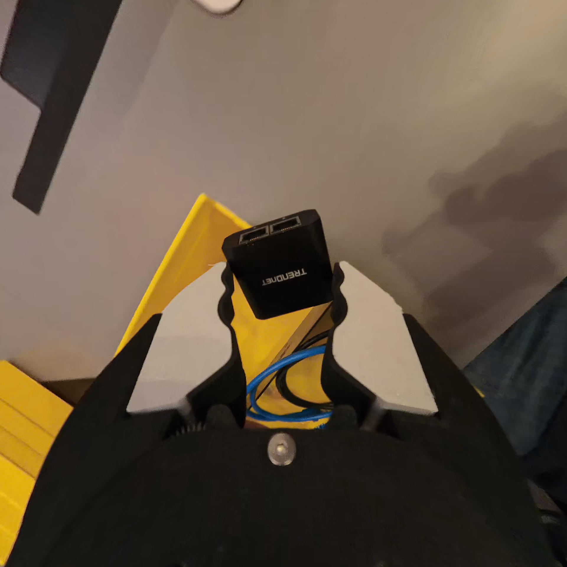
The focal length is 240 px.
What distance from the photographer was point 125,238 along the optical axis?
0.327m

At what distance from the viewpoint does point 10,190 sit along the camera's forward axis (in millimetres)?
340

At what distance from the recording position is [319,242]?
12.1 cm

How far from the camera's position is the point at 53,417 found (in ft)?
1.247

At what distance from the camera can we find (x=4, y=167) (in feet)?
1.095

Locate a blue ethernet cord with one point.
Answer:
(273,368)

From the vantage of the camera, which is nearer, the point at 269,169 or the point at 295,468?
the point at 295,468

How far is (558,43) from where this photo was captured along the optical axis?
0.219 metres

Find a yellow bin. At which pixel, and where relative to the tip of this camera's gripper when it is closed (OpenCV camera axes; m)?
(196, 254), offset (-0.089, -0.019, 0.100)

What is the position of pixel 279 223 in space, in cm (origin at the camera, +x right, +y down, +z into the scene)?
(-0.2, -3.2, 12.6)

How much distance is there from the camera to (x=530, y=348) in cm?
28.2

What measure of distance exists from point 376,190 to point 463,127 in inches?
3.91

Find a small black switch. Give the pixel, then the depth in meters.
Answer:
(280, 264), 0.125 meters

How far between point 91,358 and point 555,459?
0.630 meters

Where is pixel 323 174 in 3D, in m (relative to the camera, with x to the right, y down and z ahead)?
(0.046, -0.125, 0.272)

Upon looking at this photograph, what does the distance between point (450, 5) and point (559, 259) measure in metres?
0.274

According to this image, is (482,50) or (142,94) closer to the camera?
(482,50)

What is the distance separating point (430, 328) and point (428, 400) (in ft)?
0.871

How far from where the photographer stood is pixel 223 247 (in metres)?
0.123
